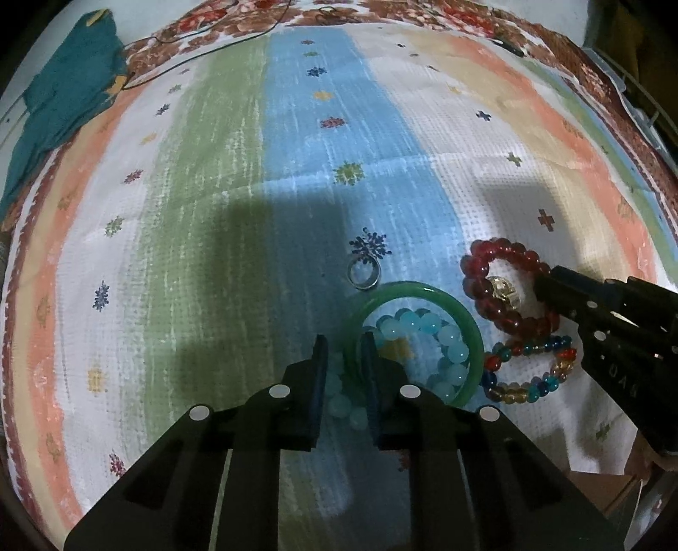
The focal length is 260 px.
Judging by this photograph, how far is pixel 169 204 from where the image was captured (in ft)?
0.510

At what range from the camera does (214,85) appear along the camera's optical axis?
218 mm

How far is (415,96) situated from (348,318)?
0.220 meters

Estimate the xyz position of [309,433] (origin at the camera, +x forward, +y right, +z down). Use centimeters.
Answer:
(6.4, -0.9, 4.4)

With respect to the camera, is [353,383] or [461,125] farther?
[461,125]

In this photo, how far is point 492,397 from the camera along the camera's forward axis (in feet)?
0.379

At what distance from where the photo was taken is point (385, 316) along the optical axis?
13.2cm

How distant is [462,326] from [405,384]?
60 mm

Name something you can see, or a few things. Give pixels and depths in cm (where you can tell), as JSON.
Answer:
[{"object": "green bangle", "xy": [413, 340]}, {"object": "striped cloth", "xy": [212, 212], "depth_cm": 15.3}]

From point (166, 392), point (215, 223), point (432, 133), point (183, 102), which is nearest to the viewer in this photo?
point (166, 392)

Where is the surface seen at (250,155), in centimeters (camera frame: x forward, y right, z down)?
(17.2, -7.0, -9.4)

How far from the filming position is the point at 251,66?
23.4 centimetres

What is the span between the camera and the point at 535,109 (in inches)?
8.62

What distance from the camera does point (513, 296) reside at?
134mm

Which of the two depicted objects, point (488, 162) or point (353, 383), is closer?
point (353, 383)

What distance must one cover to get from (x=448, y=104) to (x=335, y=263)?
0.202 metres

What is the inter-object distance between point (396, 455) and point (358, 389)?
0.041 metres

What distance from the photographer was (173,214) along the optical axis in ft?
0.499
